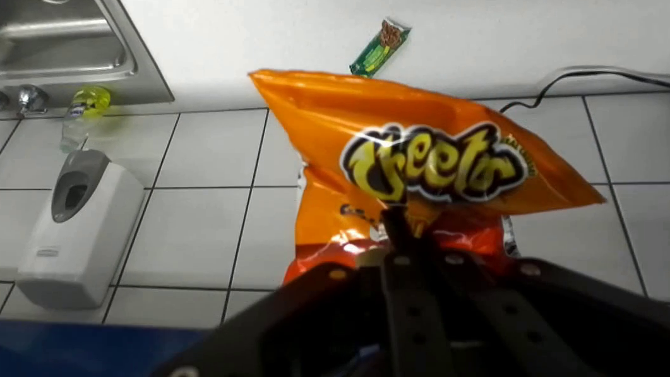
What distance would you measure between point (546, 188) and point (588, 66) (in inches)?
31.36

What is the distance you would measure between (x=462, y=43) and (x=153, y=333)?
2.226ft

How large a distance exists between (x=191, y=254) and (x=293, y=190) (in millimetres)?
210

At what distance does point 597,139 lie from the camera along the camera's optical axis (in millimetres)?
822

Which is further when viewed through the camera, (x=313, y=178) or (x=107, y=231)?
(x=107, y=231)

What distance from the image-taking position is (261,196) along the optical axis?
2.748 feet

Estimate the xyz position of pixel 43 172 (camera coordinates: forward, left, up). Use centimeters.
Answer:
(94.7, 61.2, 3.5)

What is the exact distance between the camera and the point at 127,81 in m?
0.931

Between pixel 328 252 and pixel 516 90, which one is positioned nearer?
pixel 328 252

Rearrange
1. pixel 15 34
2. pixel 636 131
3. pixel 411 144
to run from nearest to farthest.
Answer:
1. pixel 411 144
2. pixel 636 131
3. pixel 15 34

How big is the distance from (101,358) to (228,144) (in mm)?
620

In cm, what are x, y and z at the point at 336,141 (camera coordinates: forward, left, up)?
(14.9, 0.0, 1.5)

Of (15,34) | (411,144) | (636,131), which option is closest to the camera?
(411,144)

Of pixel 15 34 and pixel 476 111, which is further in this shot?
pixel 15 34

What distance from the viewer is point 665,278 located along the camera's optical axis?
0.669 meters

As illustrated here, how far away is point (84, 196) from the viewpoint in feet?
2.497

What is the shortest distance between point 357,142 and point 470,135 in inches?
1.36

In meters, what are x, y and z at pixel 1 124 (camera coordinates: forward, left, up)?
(1.056, 0.784, 0.150)

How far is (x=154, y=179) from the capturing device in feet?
2.934

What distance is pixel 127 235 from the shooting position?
0.820 meters

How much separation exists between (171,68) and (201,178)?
0.226 metres

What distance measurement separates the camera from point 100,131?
0.998 m

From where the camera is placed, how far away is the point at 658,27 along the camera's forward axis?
75.1 centimetres
